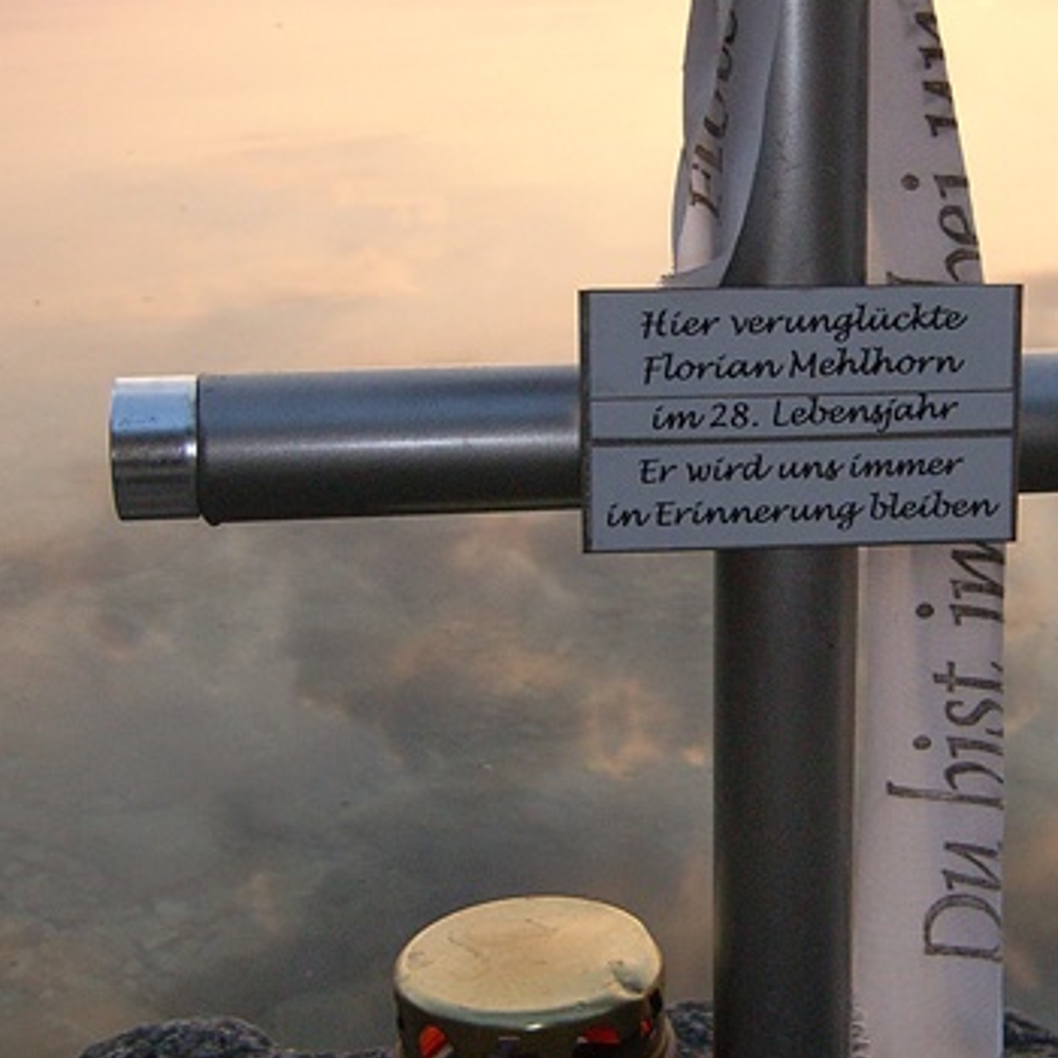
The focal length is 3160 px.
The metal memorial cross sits 762 millimeters from the camera.
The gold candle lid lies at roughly 740 millimeters from the camera.
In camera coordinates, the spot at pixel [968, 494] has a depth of 754 millimeters.
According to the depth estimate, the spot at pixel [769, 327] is 736 millimeters from the camera.
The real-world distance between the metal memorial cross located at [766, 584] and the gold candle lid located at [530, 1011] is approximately 116 millimeters.
